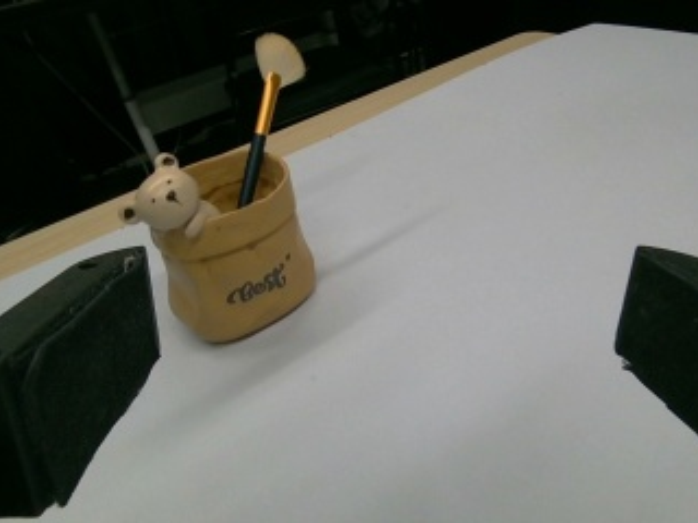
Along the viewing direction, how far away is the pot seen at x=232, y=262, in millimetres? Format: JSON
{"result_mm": 228}
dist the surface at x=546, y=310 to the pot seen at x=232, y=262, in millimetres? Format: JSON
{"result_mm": 159}
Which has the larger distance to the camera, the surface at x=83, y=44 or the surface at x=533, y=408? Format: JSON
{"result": "surface at x=83, y=44"}
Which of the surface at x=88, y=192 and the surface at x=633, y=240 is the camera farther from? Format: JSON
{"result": "surface at x=88, y=192"}
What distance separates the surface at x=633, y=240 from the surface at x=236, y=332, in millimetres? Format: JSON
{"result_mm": 230}
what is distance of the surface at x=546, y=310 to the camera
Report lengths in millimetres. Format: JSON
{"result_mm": 238}
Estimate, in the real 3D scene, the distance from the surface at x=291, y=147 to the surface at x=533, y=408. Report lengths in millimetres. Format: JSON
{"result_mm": 336}
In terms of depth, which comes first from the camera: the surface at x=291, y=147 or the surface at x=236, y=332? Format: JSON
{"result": "surface at x=236, y=332"}
